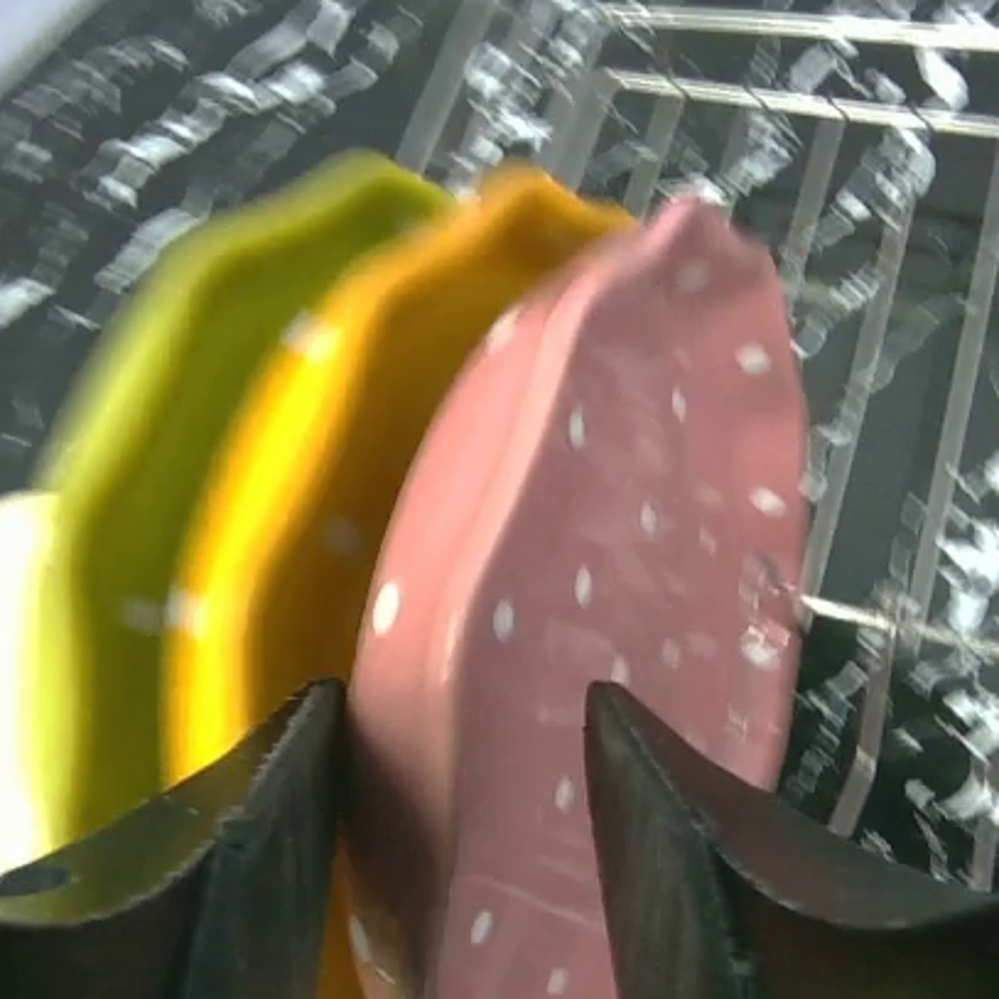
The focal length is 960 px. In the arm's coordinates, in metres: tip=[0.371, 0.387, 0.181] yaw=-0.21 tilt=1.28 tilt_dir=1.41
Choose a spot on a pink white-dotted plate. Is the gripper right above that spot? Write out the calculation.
Pink white-dotted plate: at (526, 595)
Spot straight below the gripper: (462, 705)
Offset right in the picture: about 0.014 m
Offset up in the picture: about 0.007 m
Picture right, in the arm's axes = (cos(yaw), sin(yaw)) = (cos(-0.21), sin(-0.21)) = (0.978, -0.208)
Picture up, in the arm's axes = (-sin(yaw), cos(yaw)) = (0.208, 0.978)
Move = offset right * picture right + offset up * picture up = 0.014 * (0.978, -0.208) + 0.007 * (0.208, 0.978) = (0.015, 0.004) m
New position = tip + move = (0.371, 0.387) + (0.015, 0.004) = (0.386, 0.391) m
Length of the move = sqrt(0.015^2 + 0.004^2) = 0.016 m
Lined up (within 0.02 m)? 0.016 < 0.02, so yes
